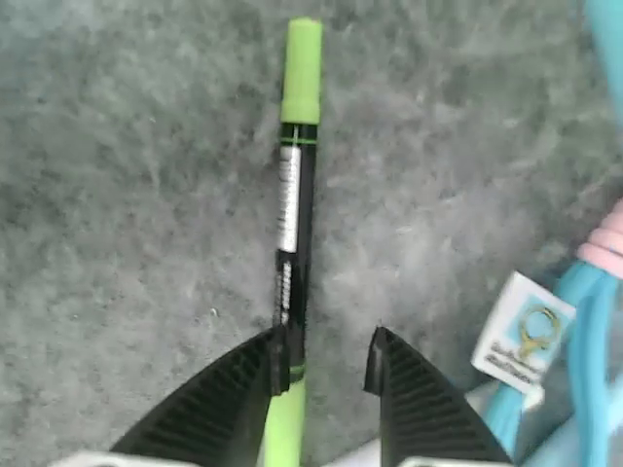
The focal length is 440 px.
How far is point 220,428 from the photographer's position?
0.274 feet

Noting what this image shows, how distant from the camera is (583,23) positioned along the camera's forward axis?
11.0 centimetres

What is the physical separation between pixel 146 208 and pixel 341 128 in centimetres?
5.9

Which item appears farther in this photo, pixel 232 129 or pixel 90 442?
pixel 90 442

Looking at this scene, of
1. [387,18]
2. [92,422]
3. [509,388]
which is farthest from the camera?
[92,422]

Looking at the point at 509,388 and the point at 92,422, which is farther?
the point at 92,422

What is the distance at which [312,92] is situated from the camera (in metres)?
0.11

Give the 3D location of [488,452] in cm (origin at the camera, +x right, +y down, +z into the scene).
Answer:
(2.9, 3.8, 7.6)

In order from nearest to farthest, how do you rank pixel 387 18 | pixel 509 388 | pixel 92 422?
pixel 387 18
pixel 509 388
pixel 92 422

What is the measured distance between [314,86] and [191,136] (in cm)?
3.6

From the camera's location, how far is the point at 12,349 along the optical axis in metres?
0.14

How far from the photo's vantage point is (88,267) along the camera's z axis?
5.10 inches

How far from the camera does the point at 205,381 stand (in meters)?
0.09

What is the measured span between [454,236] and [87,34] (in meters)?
0.11

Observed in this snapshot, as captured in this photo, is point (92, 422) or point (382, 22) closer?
point (382, 22)

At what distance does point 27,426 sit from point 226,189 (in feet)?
0.37

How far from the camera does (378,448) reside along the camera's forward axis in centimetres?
16.0

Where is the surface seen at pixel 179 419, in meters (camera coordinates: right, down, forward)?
(-0.027, 0.035, 0.083)

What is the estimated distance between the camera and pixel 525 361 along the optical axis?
0.419 ft

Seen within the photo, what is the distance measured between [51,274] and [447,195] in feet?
0.39

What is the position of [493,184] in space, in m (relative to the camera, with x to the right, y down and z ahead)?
(0.049, -0.014, 0.125)

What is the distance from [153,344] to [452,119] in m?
0.11

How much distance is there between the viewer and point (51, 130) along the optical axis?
0.12 m
